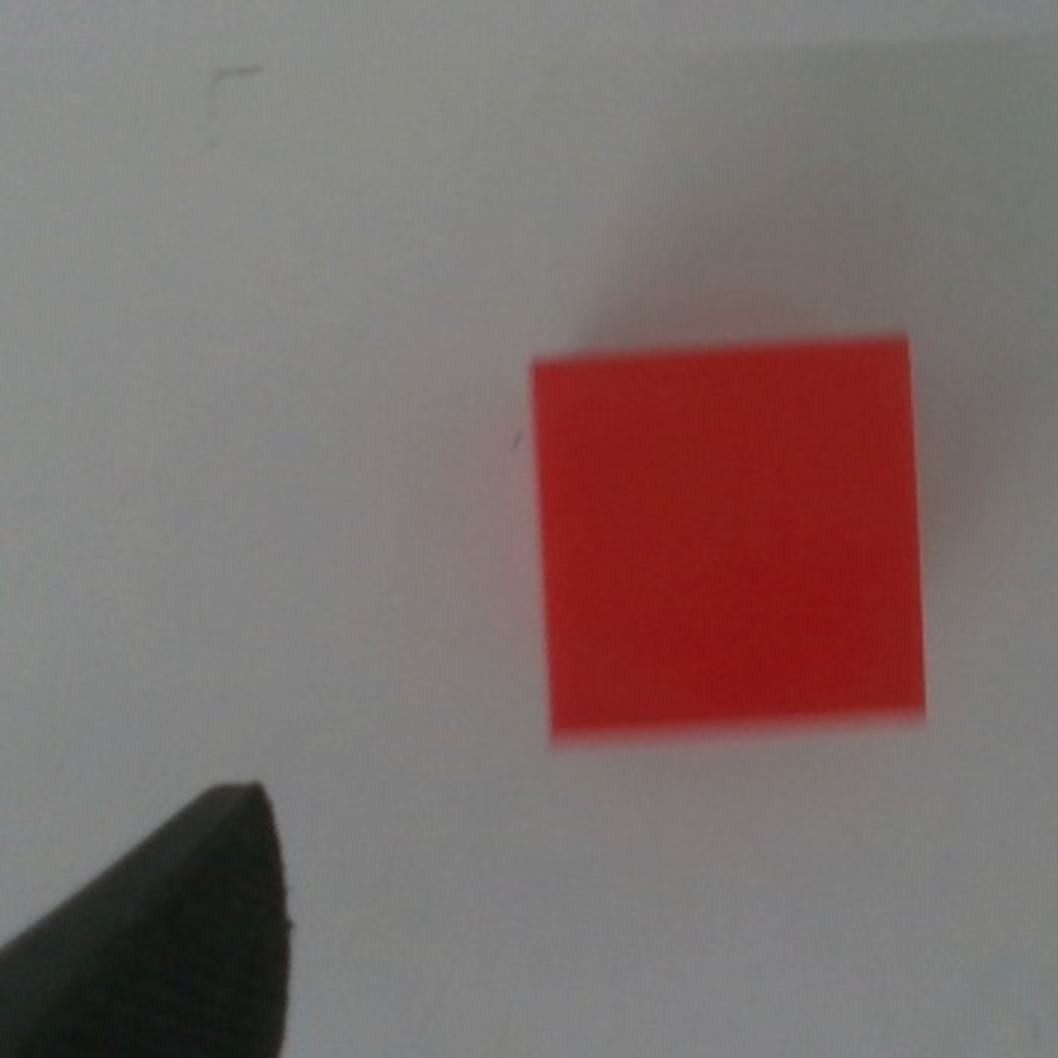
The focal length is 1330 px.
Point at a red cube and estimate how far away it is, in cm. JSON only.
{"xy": [730, 536], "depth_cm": 17.0}
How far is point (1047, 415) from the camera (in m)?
0.231
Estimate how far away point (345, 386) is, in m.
0.223
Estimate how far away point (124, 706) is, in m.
0.224
